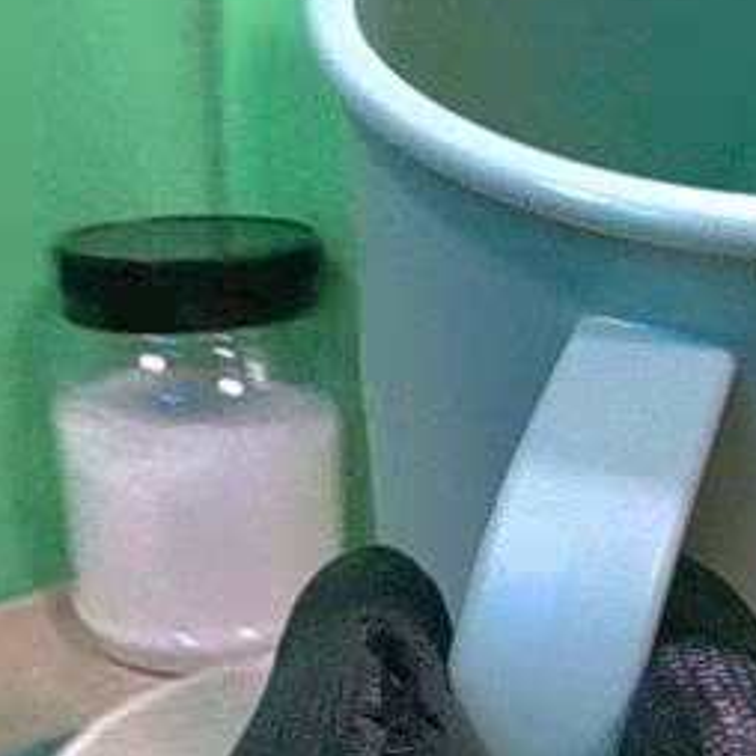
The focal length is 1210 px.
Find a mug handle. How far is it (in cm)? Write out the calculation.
Pixel: (555, 593)
Edge pixels: (474, 562), (656, 618)
Size in pixels = sqrt((656 - 474)**2 + (618 - 562)**2) = 190 px
Actual size ~ 1.2 cm
Depth = focal length * actual size / size in pixels = 1210 * 1.2 / 190 = 7.6 cm
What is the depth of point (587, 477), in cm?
7.6
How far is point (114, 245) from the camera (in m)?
0.416
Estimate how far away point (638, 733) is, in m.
0.070
